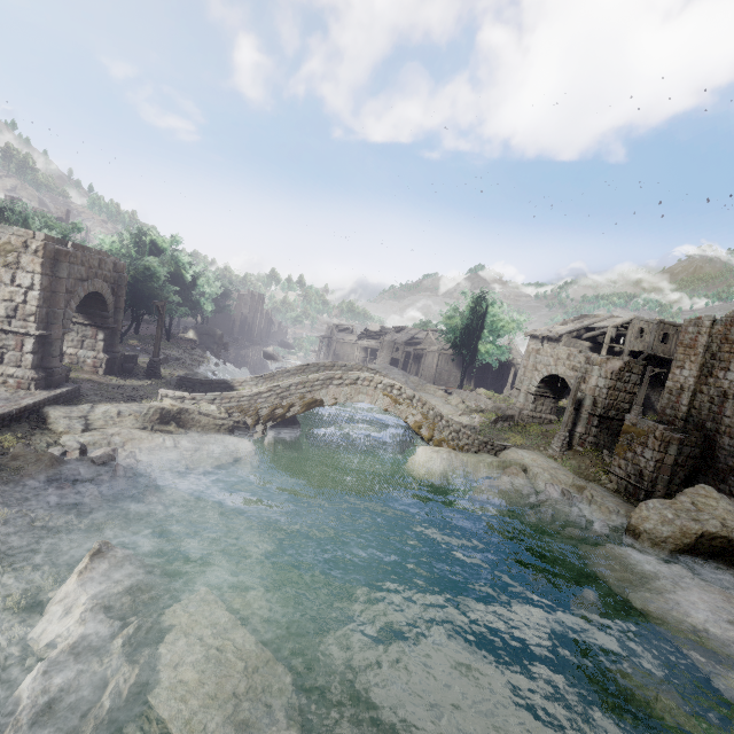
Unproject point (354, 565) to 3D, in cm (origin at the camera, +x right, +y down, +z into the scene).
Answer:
(-39, 638, 1177)

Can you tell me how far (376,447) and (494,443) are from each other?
737cm

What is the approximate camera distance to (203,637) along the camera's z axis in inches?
302

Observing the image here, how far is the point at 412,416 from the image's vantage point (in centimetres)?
2100

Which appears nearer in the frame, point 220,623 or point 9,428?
point 220,623

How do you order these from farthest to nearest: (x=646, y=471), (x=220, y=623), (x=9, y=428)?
(x=646, y=471) > (x=9, y=428) > (x=220, y=623)

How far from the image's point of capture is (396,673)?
824cm

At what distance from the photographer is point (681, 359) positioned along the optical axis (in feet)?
61.7

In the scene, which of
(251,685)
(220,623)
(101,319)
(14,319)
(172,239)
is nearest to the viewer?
(251,685)

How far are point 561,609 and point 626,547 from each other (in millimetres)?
4666

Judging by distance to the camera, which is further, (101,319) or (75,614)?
(101,319)

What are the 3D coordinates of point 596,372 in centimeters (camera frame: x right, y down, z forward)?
(1449, 33, 2312)

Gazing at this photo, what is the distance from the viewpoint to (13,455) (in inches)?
411

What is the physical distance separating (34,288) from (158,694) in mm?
14641

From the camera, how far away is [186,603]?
8.27 m

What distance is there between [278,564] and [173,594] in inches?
121

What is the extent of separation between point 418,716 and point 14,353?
58.6 feet

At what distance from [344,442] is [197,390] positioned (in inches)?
369

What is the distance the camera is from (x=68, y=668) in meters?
5.92

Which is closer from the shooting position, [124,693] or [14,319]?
[124,693]

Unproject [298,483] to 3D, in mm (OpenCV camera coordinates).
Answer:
(-3056, 5214, 16438)

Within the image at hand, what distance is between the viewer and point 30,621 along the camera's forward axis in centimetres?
687

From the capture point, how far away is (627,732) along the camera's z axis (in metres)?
7.63
